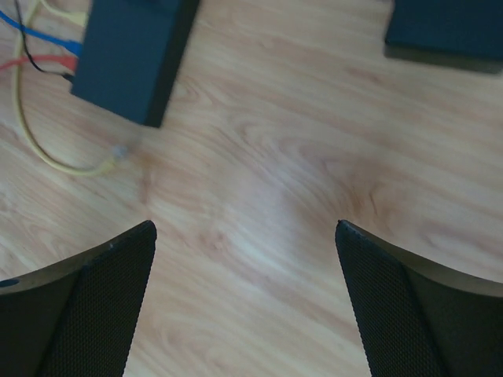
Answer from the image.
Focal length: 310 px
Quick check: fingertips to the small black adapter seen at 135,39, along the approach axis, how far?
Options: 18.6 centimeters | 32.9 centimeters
18.6 centimeters
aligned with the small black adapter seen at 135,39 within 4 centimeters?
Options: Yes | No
No
